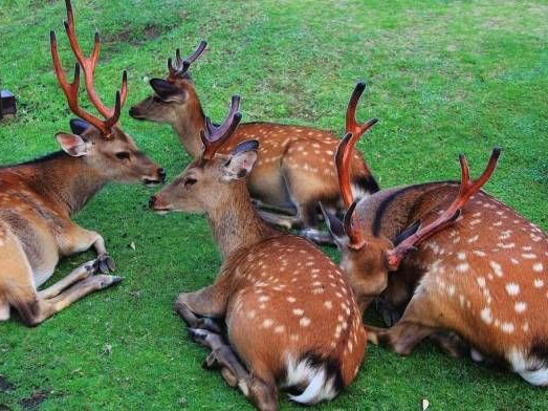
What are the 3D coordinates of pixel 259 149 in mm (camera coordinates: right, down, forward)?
(-107, -408, 6112)

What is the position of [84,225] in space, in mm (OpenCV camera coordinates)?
(-1377, 148, 6066)

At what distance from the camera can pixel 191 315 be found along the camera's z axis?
15.7 feet

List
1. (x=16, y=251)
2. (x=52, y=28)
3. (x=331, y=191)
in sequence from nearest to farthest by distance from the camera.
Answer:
(x=16, y=251) → (x=331, y=191) → (x=52, y=28)

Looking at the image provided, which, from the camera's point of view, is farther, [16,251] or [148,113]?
[148,113]

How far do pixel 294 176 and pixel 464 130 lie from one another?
210cm

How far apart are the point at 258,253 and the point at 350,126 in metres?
0.89

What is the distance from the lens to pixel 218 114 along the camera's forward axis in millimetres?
7705

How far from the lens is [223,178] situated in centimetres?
514

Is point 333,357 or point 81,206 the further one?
point 81,206

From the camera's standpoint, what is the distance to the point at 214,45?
29.1ft

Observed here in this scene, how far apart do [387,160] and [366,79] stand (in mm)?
1626

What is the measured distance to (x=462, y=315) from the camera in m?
4.27

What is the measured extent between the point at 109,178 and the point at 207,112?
77.6 inches

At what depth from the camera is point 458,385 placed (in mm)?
4294

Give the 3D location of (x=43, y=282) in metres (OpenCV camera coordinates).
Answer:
(-1.47, 0.49, 5.31)

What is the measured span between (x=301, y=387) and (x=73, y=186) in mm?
2620

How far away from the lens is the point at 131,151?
19.5ft

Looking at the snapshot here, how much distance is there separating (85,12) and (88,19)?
0.26 m

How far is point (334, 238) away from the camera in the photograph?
460cm

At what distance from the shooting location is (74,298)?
502 centimetres

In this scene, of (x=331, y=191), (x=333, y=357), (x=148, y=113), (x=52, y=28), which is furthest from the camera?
(x=52, y=28)

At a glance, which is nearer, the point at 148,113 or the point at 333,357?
the point at 333,357
